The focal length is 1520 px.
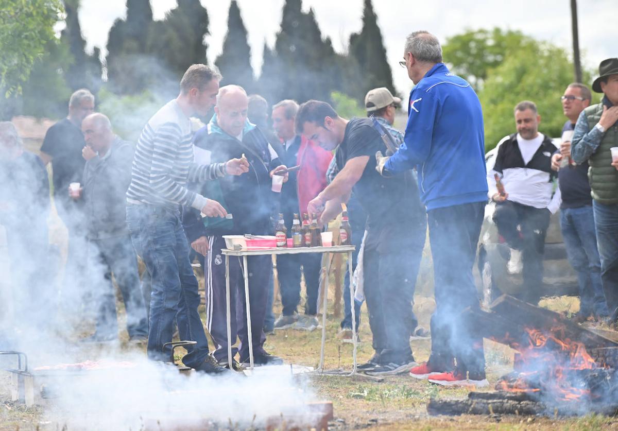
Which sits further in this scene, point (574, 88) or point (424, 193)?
point (574, 88)

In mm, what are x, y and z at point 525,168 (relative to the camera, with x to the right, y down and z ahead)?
(2390, -524, 16859)

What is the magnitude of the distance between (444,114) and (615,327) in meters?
3.92

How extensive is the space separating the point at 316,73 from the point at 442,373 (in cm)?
1443

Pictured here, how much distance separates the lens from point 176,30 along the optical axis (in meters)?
26.1

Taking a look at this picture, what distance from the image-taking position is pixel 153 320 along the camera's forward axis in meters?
11.4

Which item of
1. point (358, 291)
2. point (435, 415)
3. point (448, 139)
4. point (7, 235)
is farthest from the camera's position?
point (7, 235)

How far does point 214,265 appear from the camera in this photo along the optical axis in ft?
41.4

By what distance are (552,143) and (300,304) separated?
5.24 metres

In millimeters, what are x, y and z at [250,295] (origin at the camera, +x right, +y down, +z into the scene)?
(-493, 677, 12844)

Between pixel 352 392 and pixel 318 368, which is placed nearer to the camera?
pixel 352 392

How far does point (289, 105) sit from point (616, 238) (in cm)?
585

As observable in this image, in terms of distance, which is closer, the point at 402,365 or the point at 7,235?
the point at 402,365

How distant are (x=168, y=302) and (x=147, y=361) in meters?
0.51

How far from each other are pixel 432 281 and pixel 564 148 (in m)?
6.24

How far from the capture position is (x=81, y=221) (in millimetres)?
16766

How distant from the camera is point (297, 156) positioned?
1734 cm

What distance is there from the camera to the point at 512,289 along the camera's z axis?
1719cm

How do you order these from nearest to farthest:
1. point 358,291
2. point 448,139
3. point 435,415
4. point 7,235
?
point 435,415 → point 448,139 → point 358,291 → point 7,235

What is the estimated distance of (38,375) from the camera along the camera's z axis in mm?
10219

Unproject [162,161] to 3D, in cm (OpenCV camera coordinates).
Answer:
(-108, -40, 1123)

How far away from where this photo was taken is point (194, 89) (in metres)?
11.5

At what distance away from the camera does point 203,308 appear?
780 inches
